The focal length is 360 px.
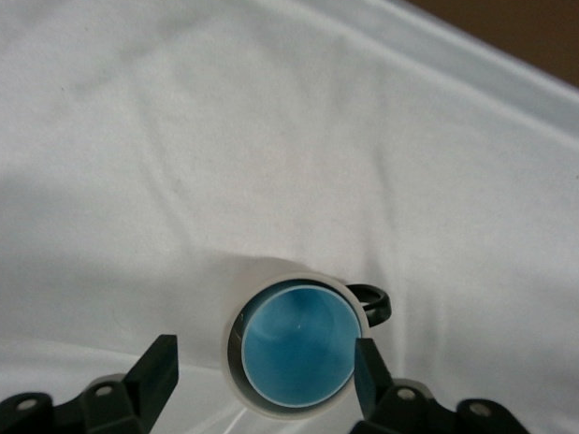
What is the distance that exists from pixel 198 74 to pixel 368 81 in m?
0.138

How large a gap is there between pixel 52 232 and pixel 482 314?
370mm

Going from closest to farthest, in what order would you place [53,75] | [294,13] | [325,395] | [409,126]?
[325,395], [53,75], [294,13], [409,126]

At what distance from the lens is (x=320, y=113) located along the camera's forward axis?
0.297m

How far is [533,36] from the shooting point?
13.21 inches

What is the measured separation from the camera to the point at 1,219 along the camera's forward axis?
251mm

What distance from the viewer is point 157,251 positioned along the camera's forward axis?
274mm

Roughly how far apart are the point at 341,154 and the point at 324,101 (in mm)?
46

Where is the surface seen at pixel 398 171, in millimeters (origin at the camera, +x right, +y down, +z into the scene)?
(94, -39, 313)

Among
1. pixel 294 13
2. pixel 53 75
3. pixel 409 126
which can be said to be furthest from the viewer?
pixel 409 126

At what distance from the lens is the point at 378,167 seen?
309 mm

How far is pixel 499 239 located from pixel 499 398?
0.156 metres

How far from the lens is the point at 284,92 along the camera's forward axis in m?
0.290

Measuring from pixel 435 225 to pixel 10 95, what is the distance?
1.128ft

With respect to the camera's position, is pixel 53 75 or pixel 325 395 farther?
pixel 53 75

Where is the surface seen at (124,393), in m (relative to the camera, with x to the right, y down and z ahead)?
(-0.050, 0.053, 0.108)

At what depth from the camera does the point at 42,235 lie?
0.257 meters

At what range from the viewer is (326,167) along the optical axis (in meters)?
0.300

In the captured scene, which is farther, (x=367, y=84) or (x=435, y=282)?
(x=435, y=282)

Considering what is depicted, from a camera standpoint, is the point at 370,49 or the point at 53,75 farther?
the point at 370,49

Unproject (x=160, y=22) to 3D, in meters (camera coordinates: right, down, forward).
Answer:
(-0.095, -0.144, 0.268)

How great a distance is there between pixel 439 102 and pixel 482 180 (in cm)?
8.3

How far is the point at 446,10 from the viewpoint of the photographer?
316 millimetres
